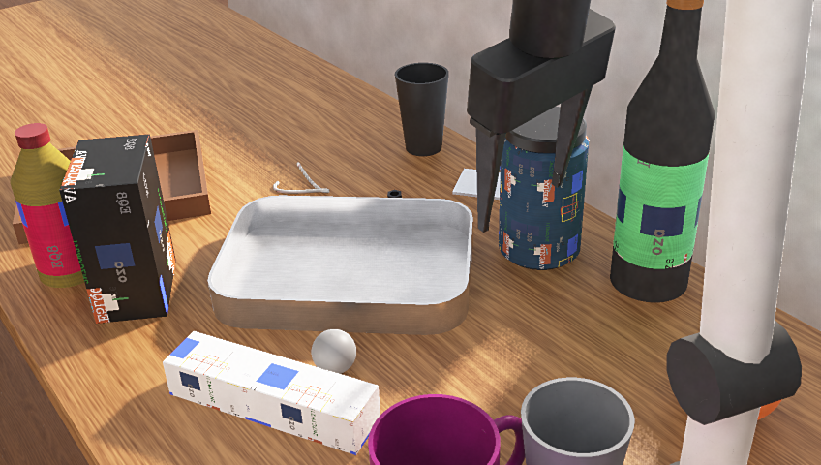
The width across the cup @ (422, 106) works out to 54 mm.
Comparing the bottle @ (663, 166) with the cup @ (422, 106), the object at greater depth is the cup.
